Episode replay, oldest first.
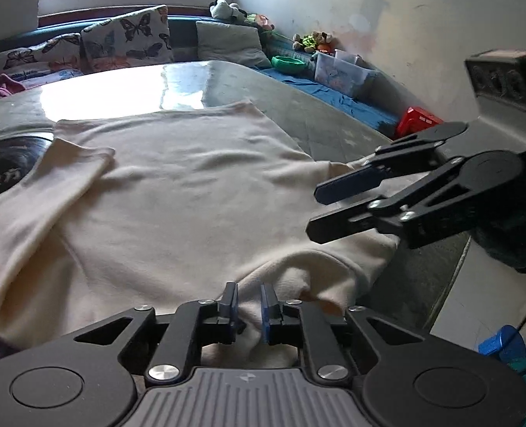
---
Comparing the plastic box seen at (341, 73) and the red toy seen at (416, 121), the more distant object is the plastic box.
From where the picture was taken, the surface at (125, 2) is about 1840mm away.
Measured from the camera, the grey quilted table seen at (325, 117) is 493mm away.
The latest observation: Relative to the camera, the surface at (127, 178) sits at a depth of 240mm.
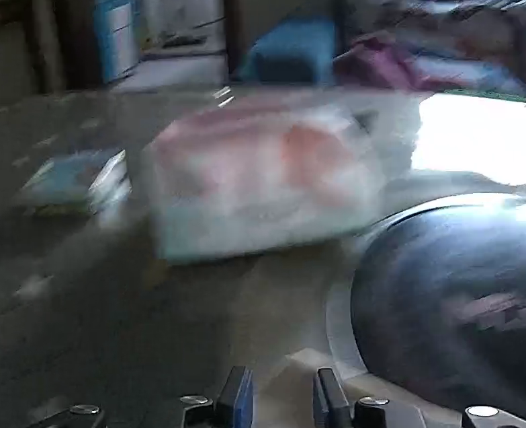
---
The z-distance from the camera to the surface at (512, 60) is 1564mm.
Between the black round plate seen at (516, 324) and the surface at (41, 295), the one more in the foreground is the black round plate seen at (516, 324).
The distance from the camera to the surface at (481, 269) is 265mm.
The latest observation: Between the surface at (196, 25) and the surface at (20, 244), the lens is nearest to the surface at (20, 244).
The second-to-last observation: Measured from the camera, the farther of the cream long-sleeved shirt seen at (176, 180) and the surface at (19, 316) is the cream long-sleeved shirt seen at (176, 180).
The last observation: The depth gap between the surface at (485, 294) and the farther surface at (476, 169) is 120mm.
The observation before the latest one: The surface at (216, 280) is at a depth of 179mm.
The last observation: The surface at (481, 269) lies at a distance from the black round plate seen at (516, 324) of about 46mm.
